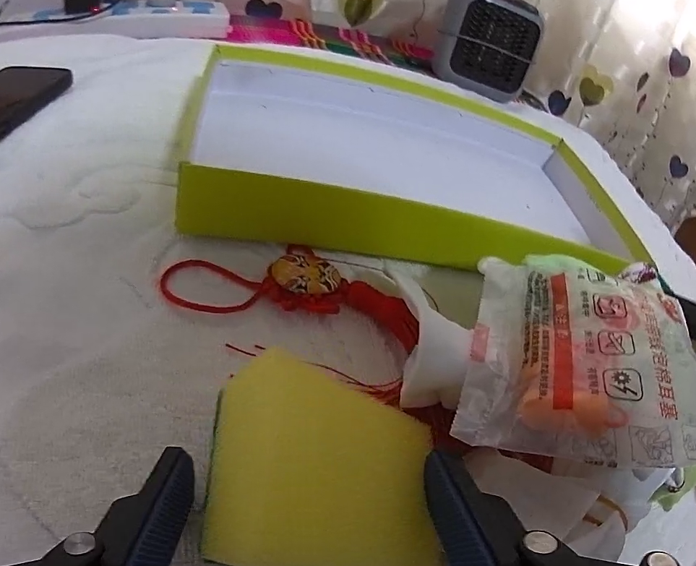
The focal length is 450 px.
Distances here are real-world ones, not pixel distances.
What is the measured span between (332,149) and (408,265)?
89 millimetres

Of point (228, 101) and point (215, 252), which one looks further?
point (228, 101)

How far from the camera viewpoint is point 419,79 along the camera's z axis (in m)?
0.44

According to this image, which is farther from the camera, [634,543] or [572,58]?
[572,58]

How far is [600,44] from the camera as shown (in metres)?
0.58

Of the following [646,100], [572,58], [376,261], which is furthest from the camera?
[646,100]

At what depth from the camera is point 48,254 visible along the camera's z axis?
15.0cm

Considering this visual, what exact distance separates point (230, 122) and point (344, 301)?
0.14 metres

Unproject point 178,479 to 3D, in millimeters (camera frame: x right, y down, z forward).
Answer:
(-40, 46, 93)

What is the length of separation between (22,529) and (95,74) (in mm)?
296

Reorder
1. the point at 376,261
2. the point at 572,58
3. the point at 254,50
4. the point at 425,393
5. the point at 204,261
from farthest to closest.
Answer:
the point at 572,58
the point at 254,50
the point at 376,261
the point at 204,261
the point at 425,393

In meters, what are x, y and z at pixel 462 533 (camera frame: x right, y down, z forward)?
(0.025, 0.051, 0.081)

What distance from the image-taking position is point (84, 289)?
0.14 metres

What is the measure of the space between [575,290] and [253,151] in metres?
0.17

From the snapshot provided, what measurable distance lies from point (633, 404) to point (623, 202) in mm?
389

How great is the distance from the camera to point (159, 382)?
132mm

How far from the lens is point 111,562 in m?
0.06

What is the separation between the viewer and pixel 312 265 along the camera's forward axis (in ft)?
0.58

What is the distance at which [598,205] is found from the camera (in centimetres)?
29.0

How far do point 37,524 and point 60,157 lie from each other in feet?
0.59

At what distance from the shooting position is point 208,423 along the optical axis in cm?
12.8

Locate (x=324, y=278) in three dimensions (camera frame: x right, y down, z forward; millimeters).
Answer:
(-9, -2, 176)

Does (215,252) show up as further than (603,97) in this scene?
No
